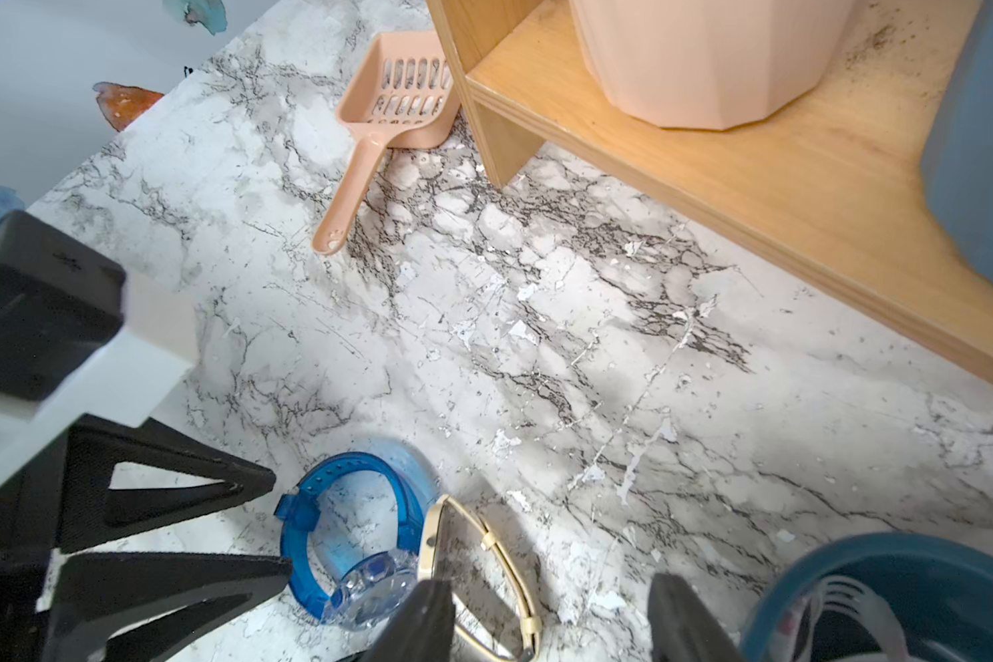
- Tap the blue watch located at (374, 585) on its left side, camera view. Does the blue watch located at (374, 585) end up farther or closer, relative to the beige watch located at (526, 605)?
= closer
- If the blue watch located at (374, 585) were turned to face toward the beige watch located at (526, 605), which way would it face in the image, right or left?
= right
